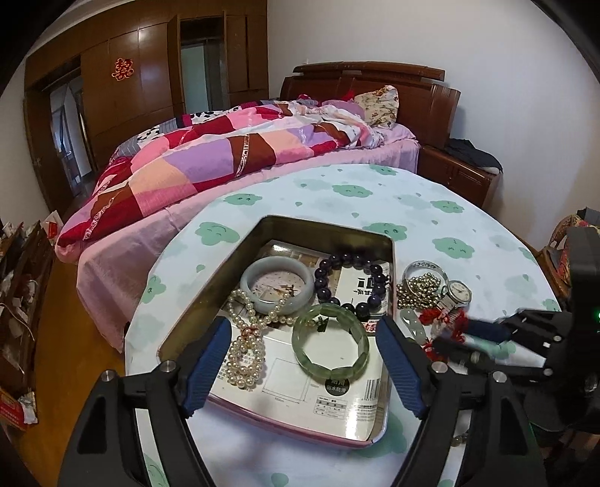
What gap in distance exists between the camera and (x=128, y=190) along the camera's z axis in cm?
60.9

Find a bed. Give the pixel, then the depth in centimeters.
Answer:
(225, 149), 76.7 centimeters

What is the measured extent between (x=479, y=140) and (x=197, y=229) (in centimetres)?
183.1

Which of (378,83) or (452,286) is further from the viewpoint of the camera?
(378,83)

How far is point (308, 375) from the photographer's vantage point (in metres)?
0.164

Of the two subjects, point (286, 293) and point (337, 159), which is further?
point (337, 159)

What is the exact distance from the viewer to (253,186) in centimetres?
40.8

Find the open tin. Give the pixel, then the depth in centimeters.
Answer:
[209,292], 18.2 centimeters

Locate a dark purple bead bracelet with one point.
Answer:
(353,281)

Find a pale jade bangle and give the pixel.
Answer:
[278,289]

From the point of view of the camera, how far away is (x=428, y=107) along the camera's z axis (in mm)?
1158

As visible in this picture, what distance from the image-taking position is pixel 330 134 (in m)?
1.068

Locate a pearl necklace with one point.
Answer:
(245, 348)

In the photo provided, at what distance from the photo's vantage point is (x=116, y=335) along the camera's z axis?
2.123 feet

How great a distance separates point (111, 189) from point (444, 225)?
1.054 m

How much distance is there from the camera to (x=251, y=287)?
0.234 m

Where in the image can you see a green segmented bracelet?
[329, 347]

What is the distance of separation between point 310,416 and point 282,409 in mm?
21

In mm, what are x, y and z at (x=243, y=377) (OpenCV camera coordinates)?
(-46, 92, 158)

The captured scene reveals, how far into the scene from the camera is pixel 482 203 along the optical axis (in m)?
1.048

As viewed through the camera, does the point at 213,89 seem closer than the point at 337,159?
No

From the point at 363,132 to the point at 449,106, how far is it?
733 millimetres

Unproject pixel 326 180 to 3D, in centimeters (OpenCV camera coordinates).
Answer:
(4.5, -14.7, 42.0)
